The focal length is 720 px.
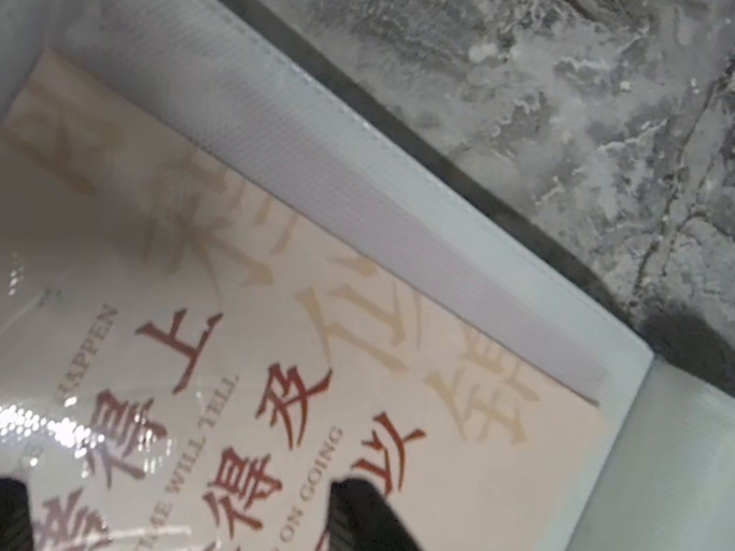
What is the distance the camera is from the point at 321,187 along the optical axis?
0.129 m

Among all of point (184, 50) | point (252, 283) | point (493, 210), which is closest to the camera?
point (184, 50)

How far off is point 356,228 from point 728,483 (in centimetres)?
11.5

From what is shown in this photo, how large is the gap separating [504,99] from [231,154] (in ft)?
0.235

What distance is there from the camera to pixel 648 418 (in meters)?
0.191

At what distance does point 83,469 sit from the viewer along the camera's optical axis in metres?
0.118

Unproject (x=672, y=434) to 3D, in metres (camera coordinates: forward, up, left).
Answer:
(0.193, -0.030, -0.064)

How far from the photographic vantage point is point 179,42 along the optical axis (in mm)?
106

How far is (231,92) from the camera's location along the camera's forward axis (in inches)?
4.49

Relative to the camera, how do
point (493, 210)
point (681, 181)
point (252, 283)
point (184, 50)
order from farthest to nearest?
point (681, 181) > point (493, 210) > point (252, 283) > point (184, 50)

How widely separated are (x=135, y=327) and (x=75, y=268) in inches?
0.56

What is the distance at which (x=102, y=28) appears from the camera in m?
0.099

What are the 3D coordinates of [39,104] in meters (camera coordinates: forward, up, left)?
(0.097, 0.023, 0.048)

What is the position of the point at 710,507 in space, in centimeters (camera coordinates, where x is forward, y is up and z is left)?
(20.3, -4.6, -7.4)

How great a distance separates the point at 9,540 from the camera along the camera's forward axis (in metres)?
0.088

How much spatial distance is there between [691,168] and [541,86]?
0.188ft

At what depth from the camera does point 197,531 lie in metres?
0.134

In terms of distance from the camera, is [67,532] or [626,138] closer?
[67,532]

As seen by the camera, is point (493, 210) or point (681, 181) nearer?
point (493, 210)

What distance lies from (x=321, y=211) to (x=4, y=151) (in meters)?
0.056

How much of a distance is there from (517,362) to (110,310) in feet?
0.292

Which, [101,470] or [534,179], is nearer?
[101,470]

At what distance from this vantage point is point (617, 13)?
178 millimetres
